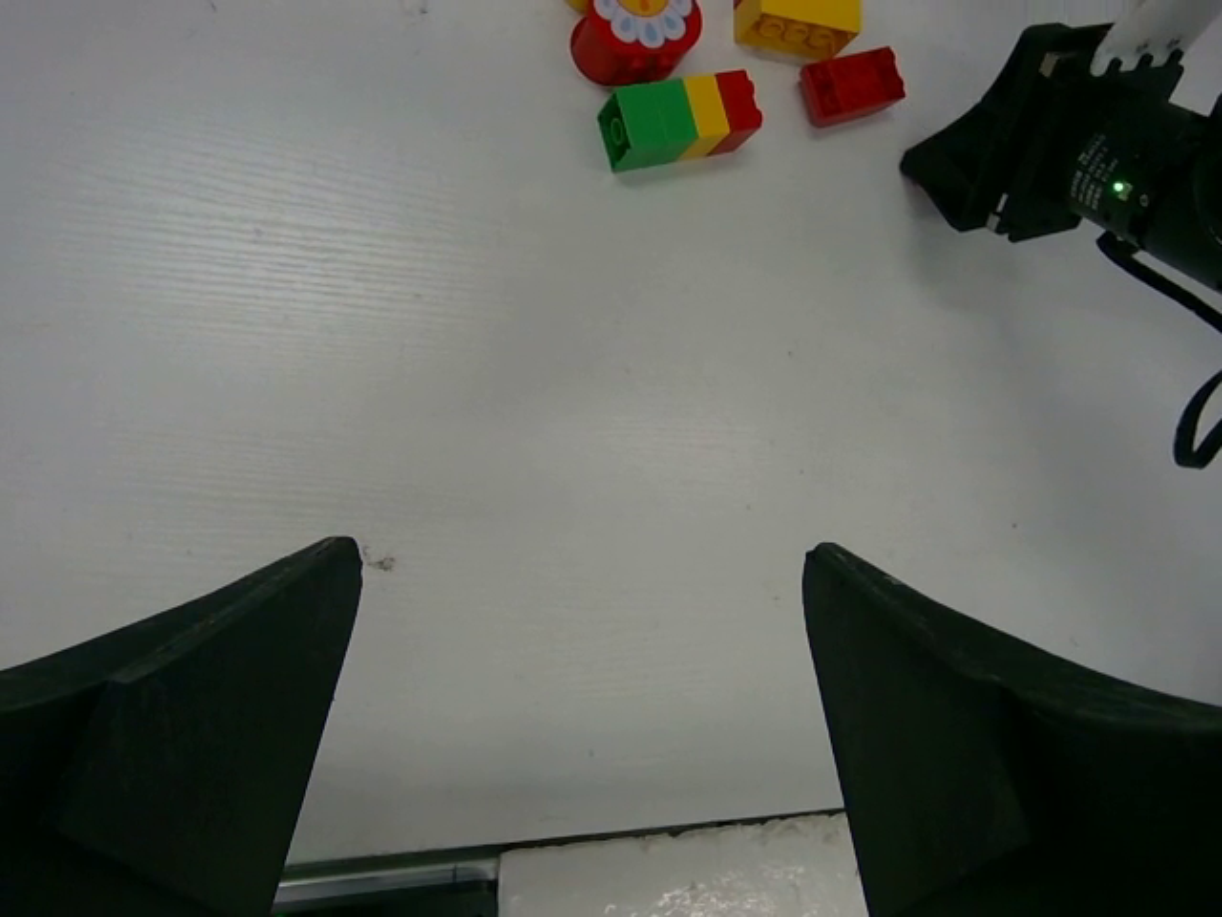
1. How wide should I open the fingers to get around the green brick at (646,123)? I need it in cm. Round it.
5
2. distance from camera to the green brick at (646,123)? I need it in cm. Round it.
37
